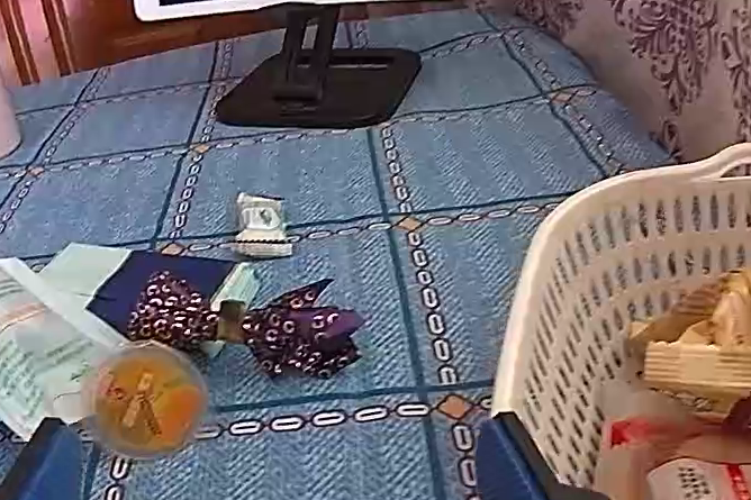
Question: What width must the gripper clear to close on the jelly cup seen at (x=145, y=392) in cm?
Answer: roughly 4.5cm

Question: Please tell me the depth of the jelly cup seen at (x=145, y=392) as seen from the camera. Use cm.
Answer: roughly 24.3cm

